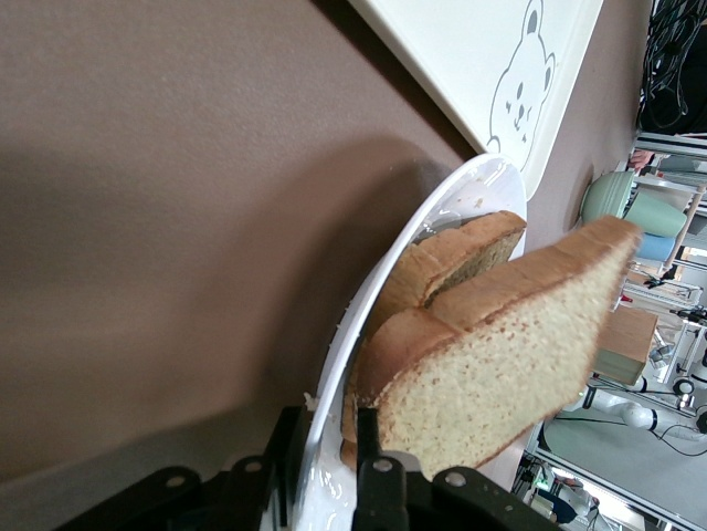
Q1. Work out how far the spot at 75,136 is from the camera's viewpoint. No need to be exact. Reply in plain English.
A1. In camera coordinates, the spot at 75,136 has a depth of 8 cm.

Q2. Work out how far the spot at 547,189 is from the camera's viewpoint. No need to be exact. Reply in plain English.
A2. In camera coordinates, the spot at 547,189 has a depth of 45 cm.

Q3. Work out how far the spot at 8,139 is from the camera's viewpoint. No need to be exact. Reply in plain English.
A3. In camera coordinates, the spot at 8,139 has a depth of 7 cm.

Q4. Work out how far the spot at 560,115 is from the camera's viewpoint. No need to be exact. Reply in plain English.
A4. In camera coordinates, the spot at 560,115 has a depth of 35 cm.

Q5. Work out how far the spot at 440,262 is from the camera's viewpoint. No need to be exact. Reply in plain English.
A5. In camera coordinates, the spot at 440,262 has a depth of 17 cm.

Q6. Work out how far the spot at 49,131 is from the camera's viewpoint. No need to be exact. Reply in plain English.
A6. In camera coordinates, the spot at 49,131 has a depth of 8 cm.

